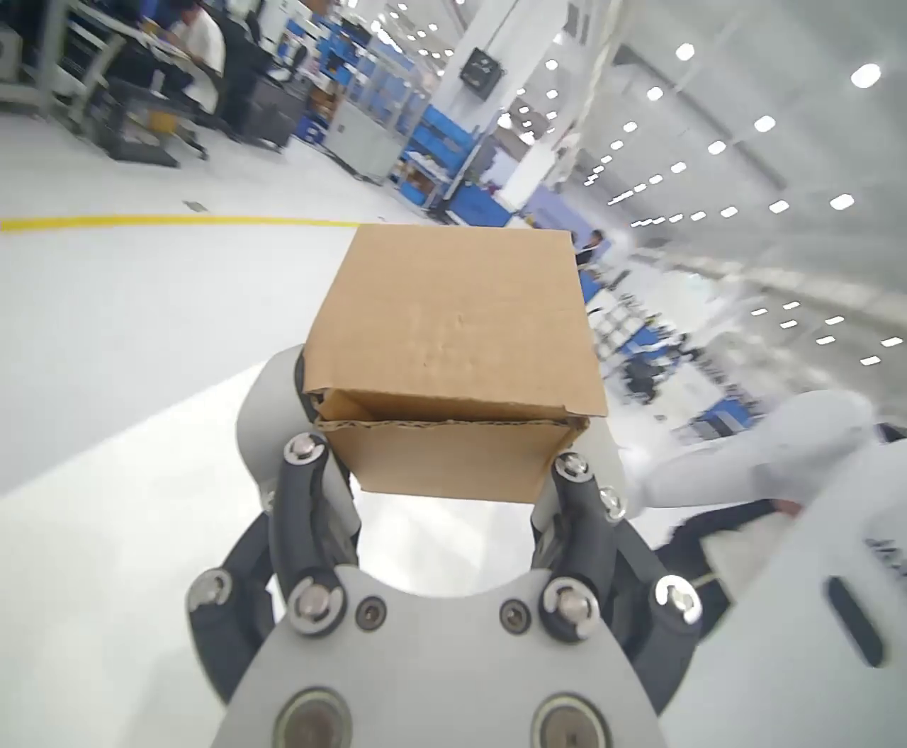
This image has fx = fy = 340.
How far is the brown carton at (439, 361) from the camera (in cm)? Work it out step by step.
Physical size ≈ 7.8 cm
Endpoints: (304, 356), (598, 369)
Apparent size = √((598 - 304)² + (369 - 356)²) = 294 px
Depth = focal length · physical size / apparent size = 340 · 7.8 / 294 = 9.0 cm
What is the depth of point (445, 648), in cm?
5.5
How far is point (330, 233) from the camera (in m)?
3.208
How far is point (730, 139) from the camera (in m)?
5.315
